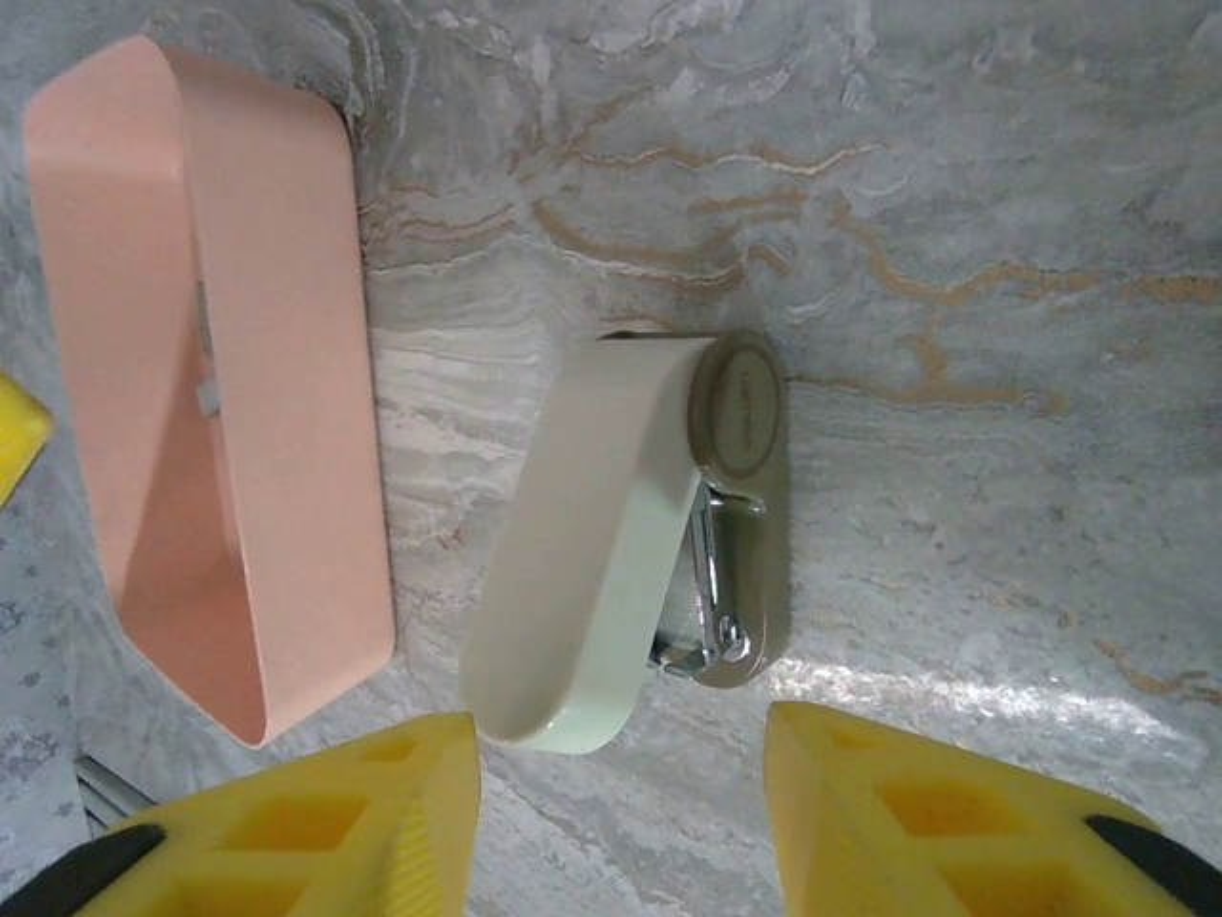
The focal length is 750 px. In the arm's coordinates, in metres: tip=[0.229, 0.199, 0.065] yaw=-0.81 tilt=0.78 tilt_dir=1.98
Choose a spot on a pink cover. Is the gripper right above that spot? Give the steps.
Pink cover: at (193, 180)
Spot straight below the gripper: (820, 616)
Gap right in the picture ~ -0.122 m
Gap up in the picture ~ 0.082 m
Picture right, in the arm's axes = (cos(yaw), sin(yaw)) = (cos(-0.81), sin(-0.81)) = (0.689, -0.724)
Picture up, in the arm's axes = (-sin(yaw), cos(yaw)) = (0.724, 0.689)
Move = gap right * picture right + gap up * picture up = -0.122 * (0.689, -0.724) + 0.082 * (0.724, 0.689) = (-0.025, 0.145) m
Goal = tip + move = (0.229, 0.199) + (-0.025, 0.145) = (0.204, 0.344) m
Length of the move = sqrt((-0.025)**2 + 0.145**2) = 0.147 m
Lined up (within 0.02 m)? 0.147 >= 0.02, so no
